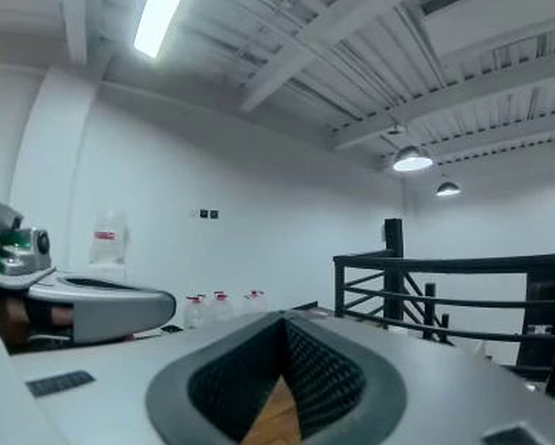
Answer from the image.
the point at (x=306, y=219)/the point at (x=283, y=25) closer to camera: the point at (x=283, y=25)
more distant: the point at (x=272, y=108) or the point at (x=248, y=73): the point at (x=272, y=108)
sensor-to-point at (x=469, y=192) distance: 13.7 ft
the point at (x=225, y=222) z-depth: 8.2 ft
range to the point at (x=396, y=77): 6.9 ft
